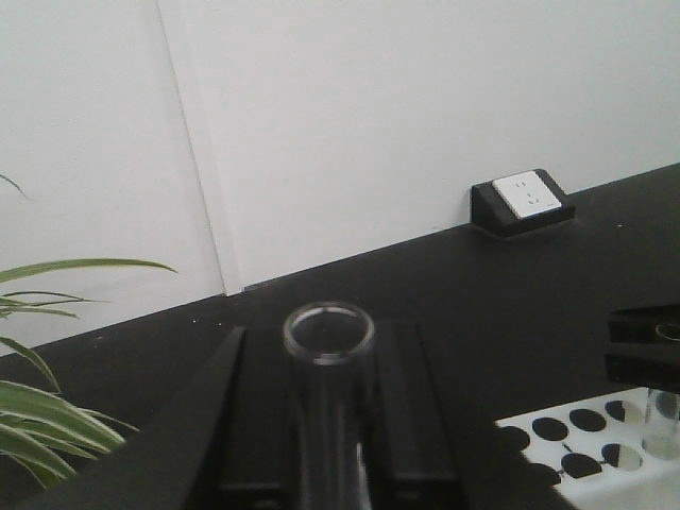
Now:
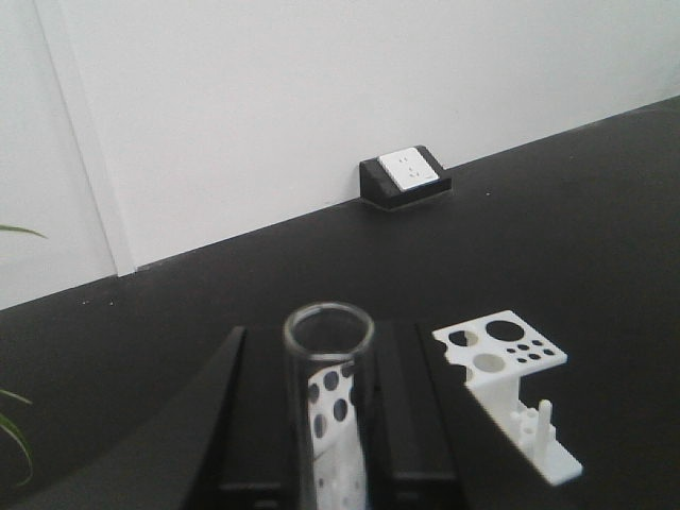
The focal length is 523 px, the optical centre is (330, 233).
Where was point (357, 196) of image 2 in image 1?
[467, 221]
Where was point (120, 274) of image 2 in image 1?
[228, 293]
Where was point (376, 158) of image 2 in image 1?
[490, 183]
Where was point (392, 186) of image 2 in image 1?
[508, 213]
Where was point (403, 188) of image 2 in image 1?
[520, 216]
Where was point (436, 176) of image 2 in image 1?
[558, 204]
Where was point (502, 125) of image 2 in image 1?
[633, 147]
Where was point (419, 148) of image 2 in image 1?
[538, 172]
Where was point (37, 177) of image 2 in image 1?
[159, 198]
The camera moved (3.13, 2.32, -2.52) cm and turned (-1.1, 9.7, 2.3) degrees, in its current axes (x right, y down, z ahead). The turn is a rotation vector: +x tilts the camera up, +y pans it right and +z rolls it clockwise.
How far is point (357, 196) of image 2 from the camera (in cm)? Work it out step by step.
In image 1: (467, 221)
Lens distortion: small
Without the rotation = (467, 221) rotated by (1.1, -9.7, -2.3) degrees = (375, 208)
Disparity in x = 375 − 357 = 18 px
Pixels from centre = 375 − 330 = 45 px
Depth = (focal length × move right − pixels from centre × move ahead) / disparity = (523 × 3.13 − 45 × (-2.52)) / 18 = (1636.99 − (-113.4)) / 18 = 1750.39 / 18 = 97.2 cm
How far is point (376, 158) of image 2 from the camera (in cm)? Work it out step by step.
In image 1: (490, 183)
Lens distortion: small
Without the rotation = (490, 183) rotated by (1.1, -9.7, -2.3) degrees = (395, 170)
Disparity in x = 395 − 376 = 19 px
Pixels from centre = 395 − 330 = 65 px
Depth = (focal length × move right − pixels from centre × move ahead) / disparity = (523 × 3.13 − 65 × (-2.52)) / 19 = (1636.99 − (-163.8)) / 19 = 1800.79 / 19 = 94.8 cm
